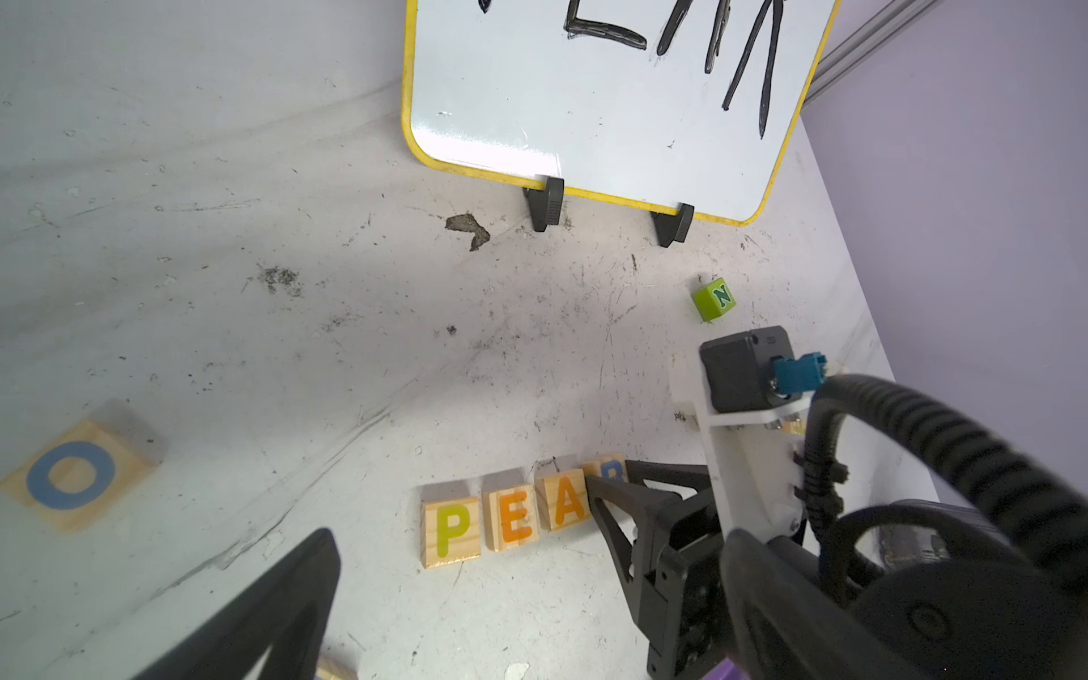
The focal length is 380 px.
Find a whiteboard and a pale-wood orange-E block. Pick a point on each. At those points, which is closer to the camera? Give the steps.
Whiteboard: at (527, 105), depth ≈ 26.1 cm
Pale-wood orange-E block: at (511, 506), depth ≈ 22.5 cm
Depths: 22.5 < 26.1
Closer to the camera: pale-wood orange-E block
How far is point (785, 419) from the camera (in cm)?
16.1
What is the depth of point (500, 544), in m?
0.22
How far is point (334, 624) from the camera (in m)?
0.19
